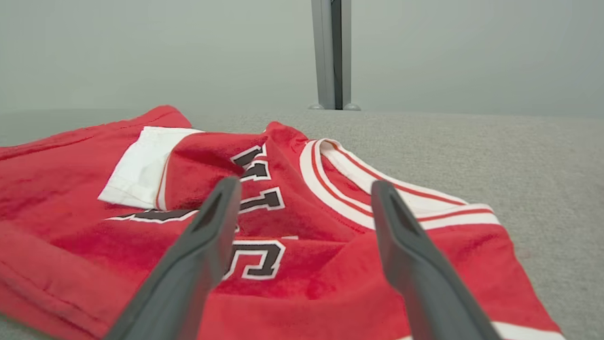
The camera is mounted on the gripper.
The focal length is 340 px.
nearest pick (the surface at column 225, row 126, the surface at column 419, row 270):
The surface at column 419, row 270
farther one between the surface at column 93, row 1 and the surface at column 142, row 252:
The surface at column 93, row 1
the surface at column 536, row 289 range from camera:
175 millimetres
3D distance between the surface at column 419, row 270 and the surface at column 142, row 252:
180 millimetres
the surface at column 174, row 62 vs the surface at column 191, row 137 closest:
The surface at column 191, row 137
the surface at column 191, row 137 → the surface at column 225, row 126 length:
166 millimetres
